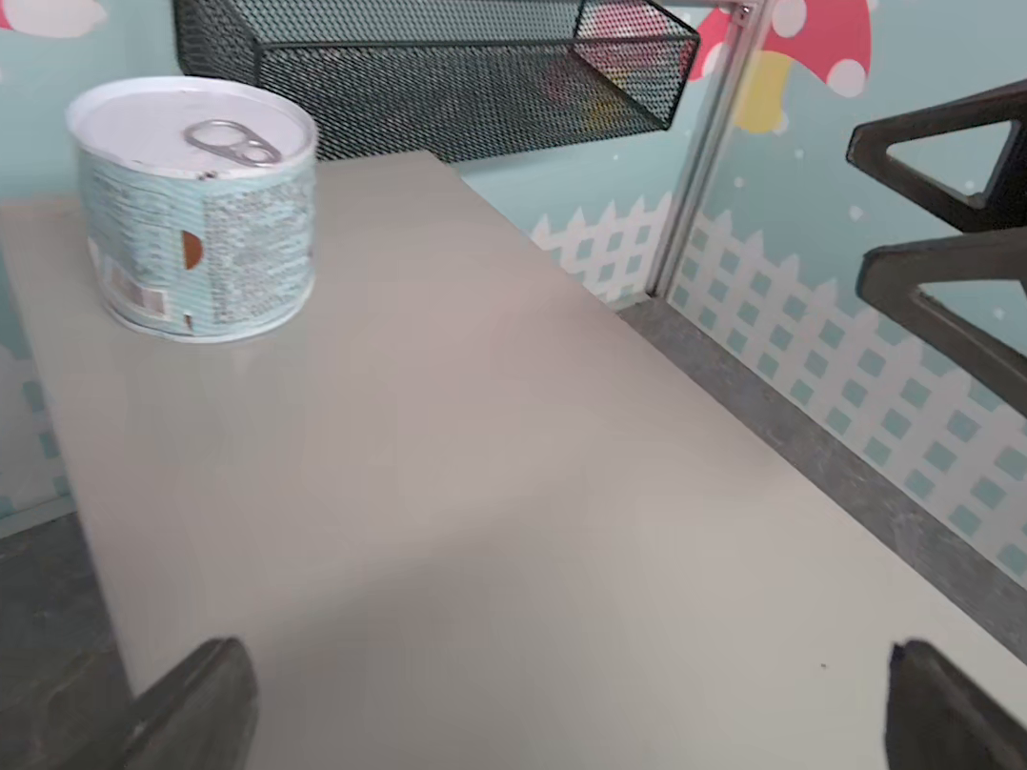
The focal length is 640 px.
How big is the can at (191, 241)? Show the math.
Actual size ≈ 9.3 cm
Edges: (191, 77), (191, 342)
Apparent size = 342 - 77 = 265 px
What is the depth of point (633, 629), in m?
0.18
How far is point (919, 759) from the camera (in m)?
0.08
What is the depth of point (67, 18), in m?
0.41
